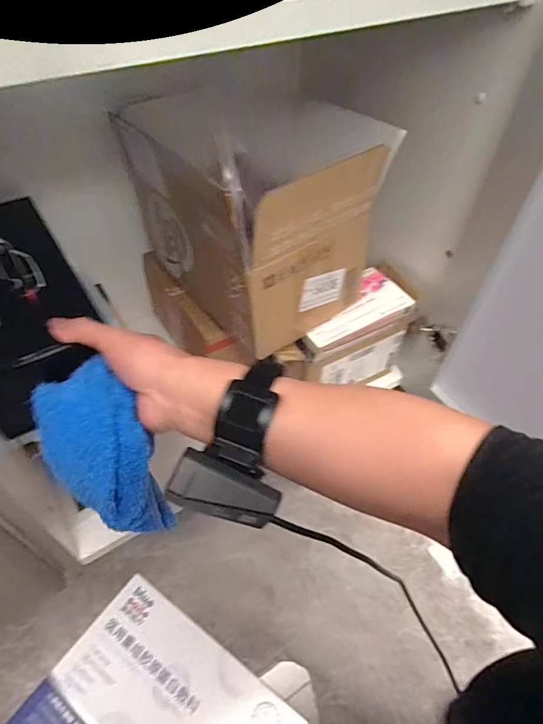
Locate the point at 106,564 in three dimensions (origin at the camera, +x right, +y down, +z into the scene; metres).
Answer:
(-0.221, 0.273, 0.590)

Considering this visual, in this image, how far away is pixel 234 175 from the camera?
0.365m

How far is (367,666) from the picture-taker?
542 millimetres

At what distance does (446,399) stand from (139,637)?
0.424m

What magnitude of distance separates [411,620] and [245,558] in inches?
9.00

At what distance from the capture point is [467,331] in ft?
1.570

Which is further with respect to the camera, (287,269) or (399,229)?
(399,229)

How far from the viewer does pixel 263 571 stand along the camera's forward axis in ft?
1.984

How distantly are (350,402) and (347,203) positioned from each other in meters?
0.208

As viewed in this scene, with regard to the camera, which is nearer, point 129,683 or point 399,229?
point 129,683

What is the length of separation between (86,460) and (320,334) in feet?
0.911

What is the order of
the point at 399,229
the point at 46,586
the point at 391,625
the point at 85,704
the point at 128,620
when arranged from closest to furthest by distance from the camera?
1. the point at 85,704
2. the point at 128,620
3. the point at 46,586
4. the point at 399,229
5. the point at 391,625

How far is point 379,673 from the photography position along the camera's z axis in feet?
1.762

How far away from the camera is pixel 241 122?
45.0cm

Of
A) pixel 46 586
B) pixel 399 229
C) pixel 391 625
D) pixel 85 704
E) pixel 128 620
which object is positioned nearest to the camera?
pixel 85 704

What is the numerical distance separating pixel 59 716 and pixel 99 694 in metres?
0.028

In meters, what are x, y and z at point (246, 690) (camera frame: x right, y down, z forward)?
(-0.018, 0.237, 0.317)

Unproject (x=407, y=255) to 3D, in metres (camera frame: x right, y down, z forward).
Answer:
(0.159, -0.126, 0.515)

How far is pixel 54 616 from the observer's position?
1.824ft

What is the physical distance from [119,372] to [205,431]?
7.8cm

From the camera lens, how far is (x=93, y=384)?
0.312m

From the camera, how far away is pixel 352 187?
385 millimetres

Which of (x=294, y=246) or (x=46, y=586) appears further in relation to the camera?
(x=46, y=586)
